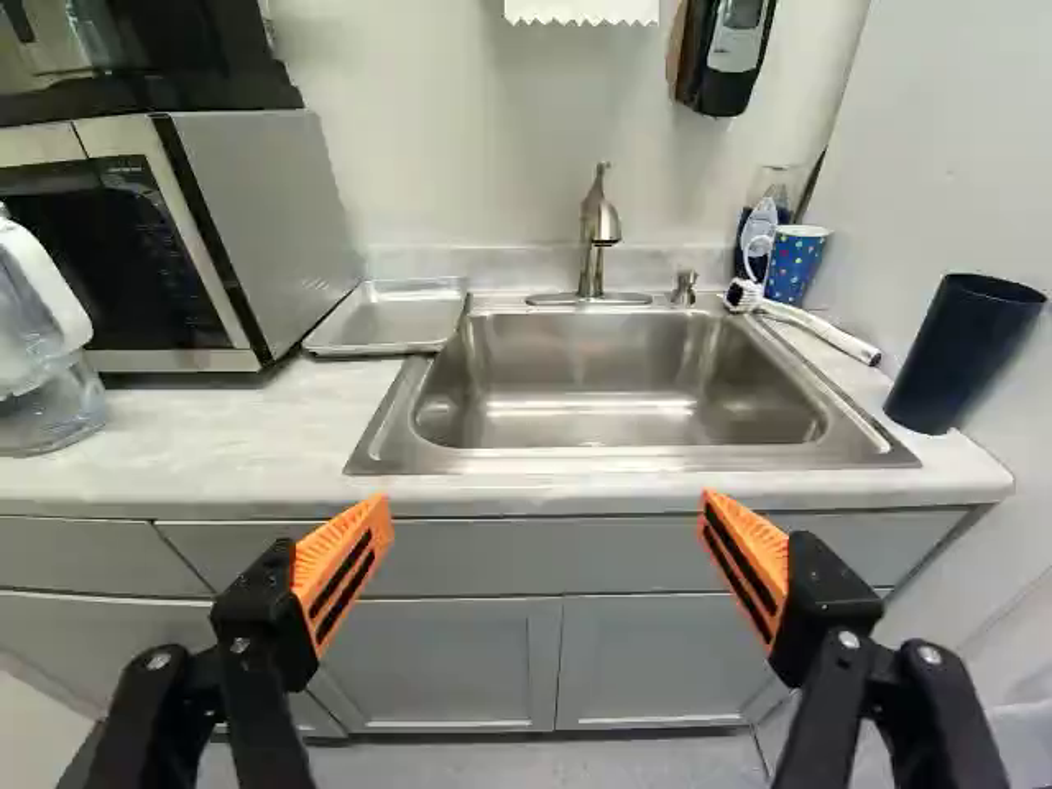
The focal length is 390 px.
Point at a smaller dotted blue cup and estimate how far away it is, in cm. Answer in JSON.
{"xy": [801, 245], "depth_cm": 68.0}
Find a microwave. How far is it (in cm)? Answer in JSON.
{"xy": [191, 229], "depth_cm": 42.5}
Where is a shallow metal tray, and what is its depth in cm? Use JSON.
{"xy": [392, 316], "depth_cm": 75.6}
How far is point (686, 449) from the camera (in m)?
0.446
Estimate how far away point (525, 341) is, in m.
0.800
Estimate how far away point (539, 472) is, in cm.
41.9
